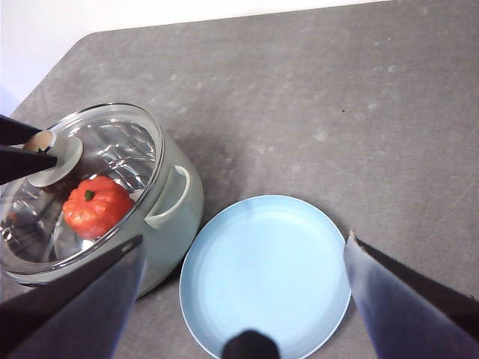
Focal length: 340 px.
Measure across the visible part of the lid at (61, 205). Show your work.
True size ≈ 23.5 cm
Edges: (8, 270), (141, 109)
Size in the image = sqrt((141 - 8)^2 + (270 - 109)^2) = 209 px
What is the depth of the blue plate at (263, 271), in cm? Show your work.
True size ≈ 16.3 cm
Edges: (264, 195), (264, 334)
Size in the image = 334 - 195 = 139 px
Distance = focal length * true size / size in the image = 340 * 16.3 / 139 = 39.9 cm
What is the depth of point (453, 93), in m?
0.473
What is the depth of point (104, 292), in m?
0.096
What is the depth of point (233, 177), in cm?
50.7
